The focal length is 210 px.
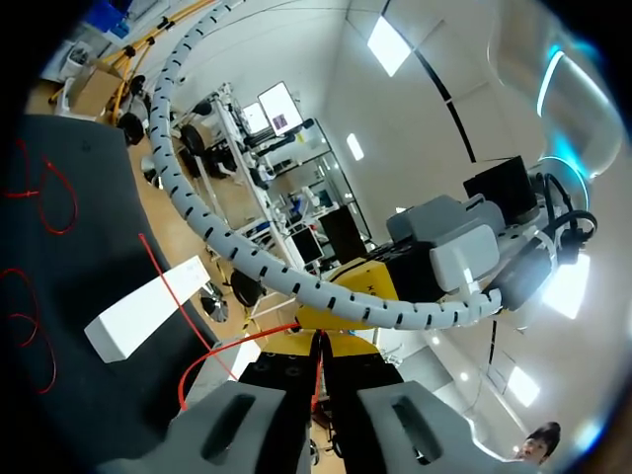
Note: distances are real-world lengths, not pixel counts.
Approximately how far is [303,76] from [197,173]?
2.555 metres

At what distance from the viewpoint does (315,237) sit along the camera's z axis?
2.235 metres

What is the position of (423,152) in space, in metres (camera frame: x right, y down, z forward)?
(1.251, -1.093, 2.177)

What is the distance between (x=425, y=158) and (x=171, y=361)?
2.800 metres

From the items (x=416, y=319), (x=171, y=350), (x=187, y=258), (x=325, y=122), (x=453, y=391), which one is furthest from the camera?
(x=325, y=122)

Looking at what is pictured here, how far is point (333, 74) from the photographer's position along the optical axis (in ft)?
10.356

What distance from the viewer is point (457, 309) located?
60mm

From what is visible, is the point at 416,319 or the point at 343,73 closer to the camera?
the point at 416,319

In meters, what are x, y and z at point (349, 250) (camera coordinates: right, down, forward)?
(0.310, 0.098, 2.313)

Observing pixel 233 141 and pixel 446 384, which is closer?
pixel 233 141

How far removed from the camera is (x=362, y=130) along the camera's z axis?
3570 mm

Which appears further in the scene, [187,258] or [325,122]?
[325,122]

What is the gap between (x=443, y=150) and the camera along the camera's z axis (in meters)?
1.779

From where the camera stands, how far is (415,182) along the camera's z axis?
2752mm

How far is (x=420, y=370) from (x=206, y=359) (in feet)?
19.408

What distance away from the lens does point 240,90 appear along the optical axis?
2480mm

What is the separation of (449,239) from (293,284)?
6.5 cm

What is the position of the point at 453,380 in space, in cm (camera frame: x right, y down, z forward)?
(331.9, 348.6, 354.8)

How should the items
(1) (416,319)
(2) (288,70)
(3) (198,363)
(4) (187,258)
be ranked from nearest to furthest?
1. (1) (416,319)
2. (3) (198,363)
3. (4) (187,258)
4. (2) (288,70)

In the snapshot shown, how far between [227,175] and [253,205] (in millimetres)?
1104

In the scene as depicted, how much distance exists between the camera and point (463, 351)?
9.719 ft

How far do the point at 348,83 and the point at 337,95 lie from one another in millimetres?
848

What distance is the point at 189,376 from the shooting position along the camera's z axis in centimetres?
29.9
